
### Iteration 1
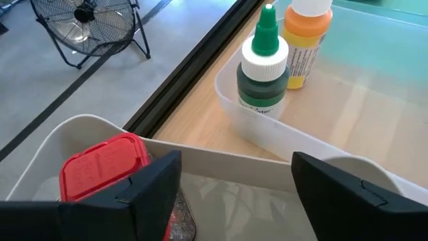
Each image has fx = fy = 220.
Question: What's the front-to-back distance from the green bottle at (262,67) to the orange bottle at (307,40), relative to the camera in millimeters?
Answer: My estimate is 46 millimetres.

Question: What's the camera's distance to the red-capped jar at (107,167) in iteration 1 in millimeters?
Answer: The camera is 111 millimetres from the red-capped jar at (107,167) in iteration 1.

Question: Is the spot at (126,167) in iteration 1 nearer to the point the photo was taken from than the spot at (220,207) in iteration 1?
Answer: Yes


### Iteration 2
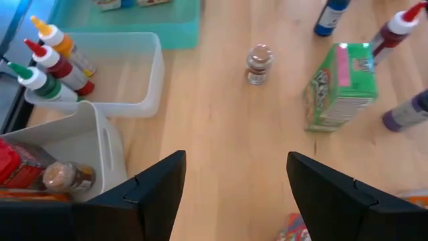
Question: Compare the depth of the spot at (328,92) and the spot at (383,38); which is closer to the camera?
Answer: The spot at (328,92) is nearer.

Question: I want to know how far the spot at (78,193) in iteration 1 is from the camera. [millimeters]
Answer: Its depth is about 106 millimetres.

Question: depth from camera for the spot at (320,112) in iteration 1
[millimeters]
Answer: Roughly 207 millimetres.

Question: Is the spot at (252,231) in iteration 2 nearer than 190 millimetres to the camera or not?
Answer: No

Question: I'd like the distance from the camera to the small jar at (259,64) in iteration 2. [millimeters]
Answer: Close to 325 millimetres.

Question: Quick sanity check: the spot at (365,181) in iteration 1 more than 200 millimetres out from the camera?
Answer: No

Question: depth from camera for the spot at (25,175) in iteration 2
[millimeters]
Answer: The spot at (25,175) in iteration 2 sits about 279 millimetres away.

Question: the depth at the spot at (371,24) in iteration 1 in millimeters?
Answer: It's roughly 185 millimetres from the lens.

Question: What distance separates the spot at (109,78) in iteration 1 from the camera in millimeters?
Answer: That's 1423 millimetres.

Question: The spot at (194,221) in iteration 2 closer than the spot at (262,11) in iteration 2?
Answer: Yes

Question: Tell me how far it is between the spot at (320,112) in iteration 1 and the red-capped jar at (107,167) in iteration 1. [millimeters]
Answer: About 187 millimetres, straight-line.

